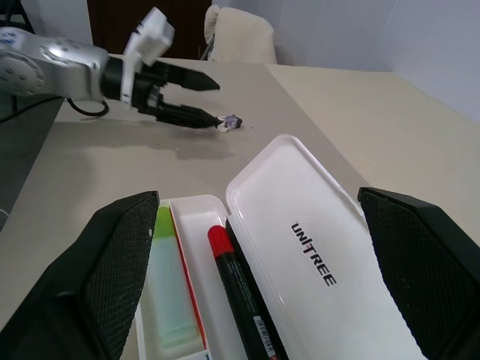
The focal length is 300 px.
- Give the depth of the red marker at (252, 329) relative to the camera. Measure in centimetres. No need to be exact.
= 19
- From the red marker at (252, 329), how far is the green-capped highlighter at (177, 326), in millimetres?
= 50
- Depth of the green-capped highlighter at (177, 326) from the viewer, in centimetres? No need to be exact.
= 20
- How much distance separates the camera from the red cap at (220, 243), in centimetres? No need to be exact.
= 24
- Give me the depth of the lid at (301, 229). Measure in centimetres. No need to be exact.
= 22
